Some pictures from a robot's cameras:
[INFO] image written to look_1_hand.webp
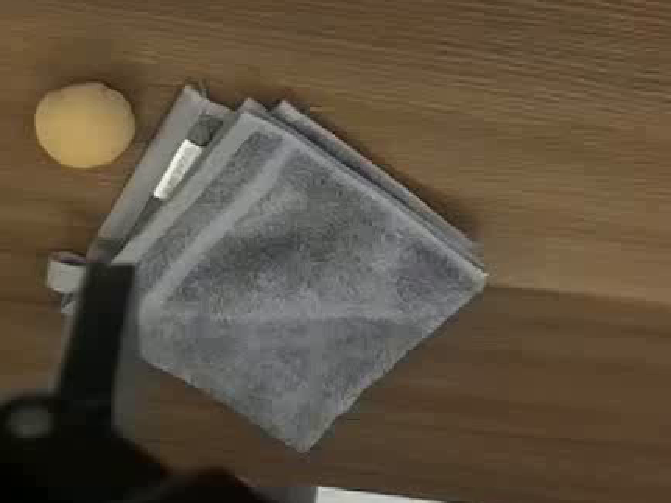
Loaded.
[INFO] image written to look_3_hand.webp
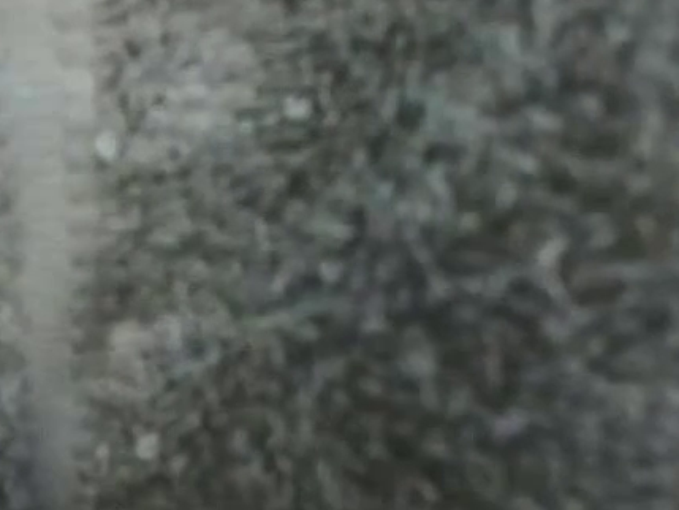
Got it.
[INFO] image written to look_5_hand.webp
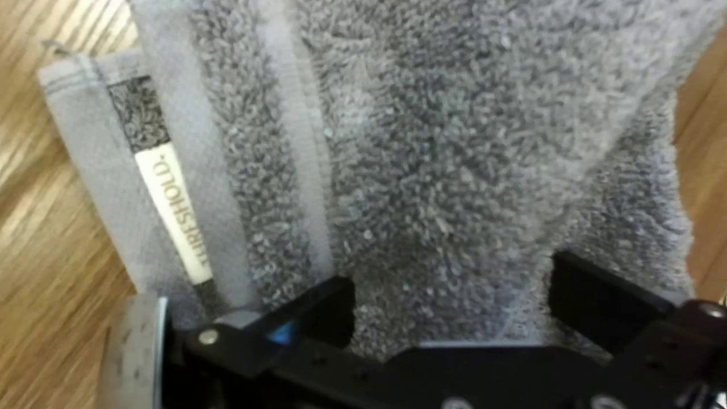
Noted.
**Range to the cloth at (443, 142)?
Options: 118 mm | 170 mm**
118 mm

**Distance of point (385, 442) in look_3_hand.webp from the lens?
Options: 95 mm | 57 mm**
95 mm

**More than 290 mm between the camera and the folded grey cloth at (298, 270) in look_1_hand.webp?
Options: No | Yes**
Yes

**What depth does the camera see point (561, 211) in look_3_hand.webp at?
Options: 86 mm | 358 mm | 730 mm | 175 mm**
86 mm

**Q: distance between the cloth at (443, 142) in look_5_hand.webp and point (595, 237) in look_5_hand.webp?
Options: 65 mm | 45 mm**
65 mm

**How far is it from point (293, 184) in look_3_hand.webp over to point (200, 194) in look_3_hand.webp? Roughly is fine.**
10 mm.

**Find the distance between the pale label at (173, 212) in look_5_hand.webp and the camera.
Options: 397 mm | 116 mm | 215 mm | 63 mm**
116 mm

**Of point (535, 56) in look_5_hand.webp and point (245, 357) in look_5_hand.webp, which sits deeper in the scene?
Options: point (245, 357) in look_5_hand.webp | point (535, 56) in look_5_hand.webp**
point (535, 56) in look_5_hand.webp

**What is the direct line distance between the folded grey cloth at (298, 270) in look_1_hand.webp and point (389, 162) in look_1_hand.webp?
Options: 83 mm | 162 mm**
83 mm

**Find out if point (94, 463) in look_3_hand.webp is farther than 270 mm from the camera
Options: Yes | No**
No

